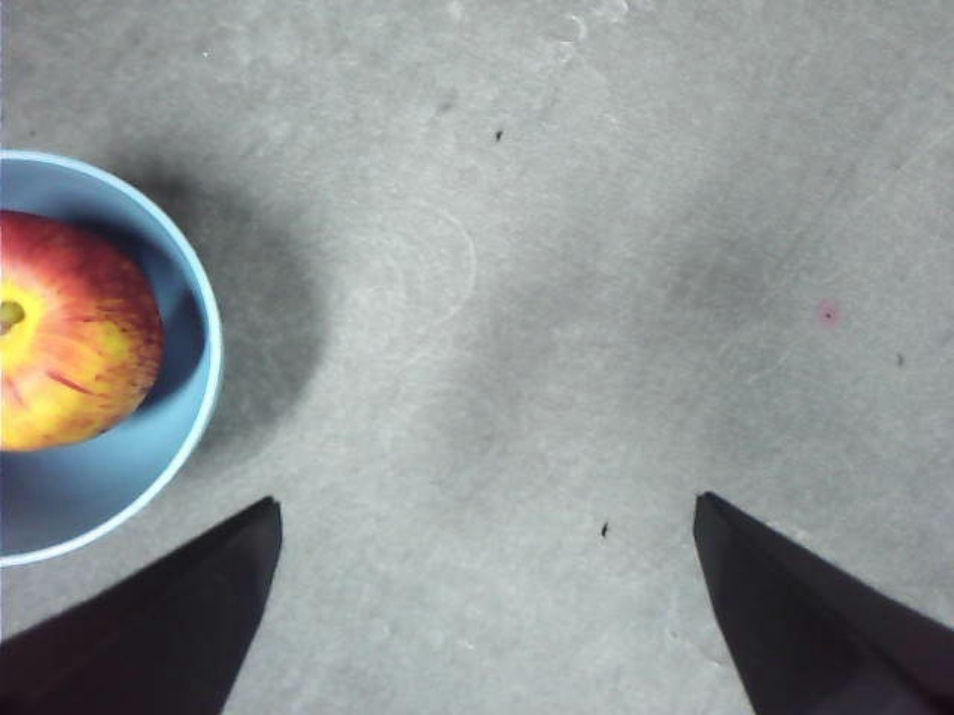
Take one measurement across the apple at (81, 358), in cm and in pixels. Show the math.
True size ≈ 6.2 cm
Endpoints: (81, 230), (81, 440)
Size in pixels = 440 - 230 = 210 px
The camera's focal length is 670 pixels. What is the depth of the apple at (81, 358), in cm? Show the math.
Distance = focal length · true size / size in pixels = 670 · 6.2 / 210 = 19.8 cm
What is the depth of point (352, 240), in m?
0.267
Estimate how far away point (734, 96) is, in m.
0.295
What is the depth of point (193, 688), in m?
0.093
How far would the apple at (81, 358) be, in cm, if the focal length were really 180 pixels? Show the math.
Distance = focal length · true size / size in pixels = 180 · 6.2 / 210 = 5.3 cm
